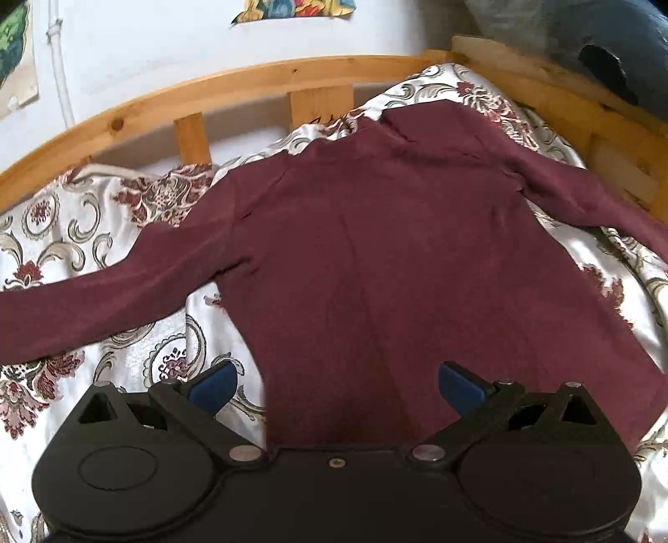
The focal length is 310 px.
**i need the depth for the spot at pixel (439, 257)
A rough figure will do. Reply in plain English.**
The depth at the spot at pixel (439, 257) is 30 cm.

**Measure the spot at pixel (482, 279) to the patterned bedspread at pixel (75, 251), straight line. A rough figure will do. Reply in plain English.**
Measured in 3D, the distance from the spot at pixel (482, 279) to the patterned bedspread at pixel (75, 251) is 48 cm.

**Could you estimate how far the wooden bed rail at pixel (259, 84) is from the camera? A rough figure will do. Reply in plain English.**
The wooden bed rail at pixel (259, 84) has a depth from the camera of 40 cm.

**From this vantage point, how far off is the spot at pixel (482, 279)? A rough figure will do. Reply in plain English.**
The spot at pixel (482, 279) is at a depth of 28 cm.

